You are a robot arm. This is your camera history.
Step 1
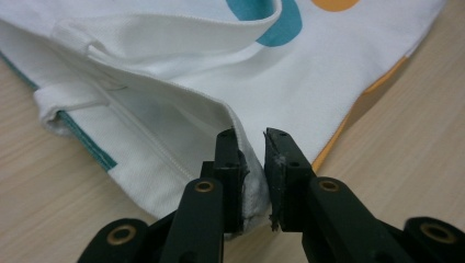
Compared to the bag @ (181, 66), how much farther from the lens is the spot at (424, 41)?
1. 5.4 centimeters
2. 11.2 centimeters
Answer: 1. 5.4 centimeters
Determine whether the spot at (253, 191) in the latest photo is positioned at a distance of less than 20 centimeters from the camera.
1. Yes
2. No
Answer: 1. Yes
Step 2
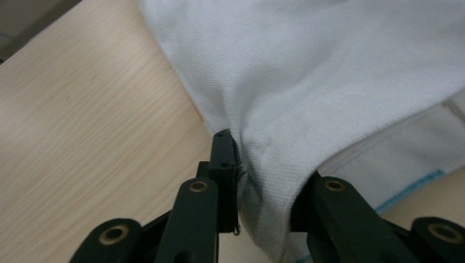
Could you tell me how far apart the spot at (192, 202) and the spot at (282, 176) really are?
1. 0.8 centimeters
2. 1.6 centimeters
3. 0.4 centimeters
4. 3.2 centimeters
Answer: 4. 3.2 centimeters
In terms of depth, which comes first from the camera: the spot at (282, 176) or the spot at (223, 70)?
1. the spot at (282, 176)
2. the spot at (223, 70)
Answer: 1. the spot at (282, 176)
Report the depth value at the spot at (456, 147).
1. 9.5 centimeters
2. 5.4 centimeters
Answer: 1. 9.5 centimeters
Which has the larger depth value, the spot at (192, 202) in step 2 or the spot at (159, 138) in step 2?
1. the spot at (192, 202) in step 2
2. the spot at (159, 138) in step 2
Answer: 2. the spot at (159, 138) in step 2
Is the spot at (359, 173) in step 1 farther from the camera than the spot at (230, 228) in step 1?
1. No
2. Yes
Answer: 2. Yes
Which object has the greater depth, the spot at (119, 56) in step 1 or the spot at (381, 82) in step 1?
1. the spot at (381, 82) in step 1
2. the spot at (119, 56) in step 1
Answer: 1. the spot at (381, 82) in step 1
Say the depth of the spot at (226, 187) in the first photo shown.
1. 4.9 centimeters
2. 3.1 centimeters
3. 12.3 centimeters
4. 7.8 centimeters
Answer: 4. 7.8 centimeters
